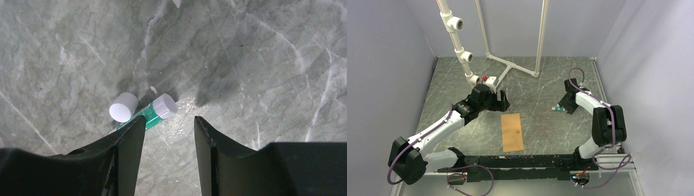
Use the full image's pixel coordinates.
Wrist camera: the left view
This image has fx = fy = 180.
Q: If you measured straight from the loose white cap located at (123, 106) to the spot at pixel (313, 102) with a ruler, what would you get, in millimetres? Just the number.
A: 160
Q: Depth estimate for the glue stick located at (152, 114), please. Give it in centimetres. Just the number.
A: 15.1
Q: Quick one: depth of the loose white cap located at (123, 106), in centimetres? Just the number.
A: 14.8
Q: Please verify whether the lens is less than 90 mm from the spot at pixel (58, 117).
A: No
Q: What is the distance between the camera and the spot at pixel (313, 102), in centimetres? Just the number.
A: 14.9
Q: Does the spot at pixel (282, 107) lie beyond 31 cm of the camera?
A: No
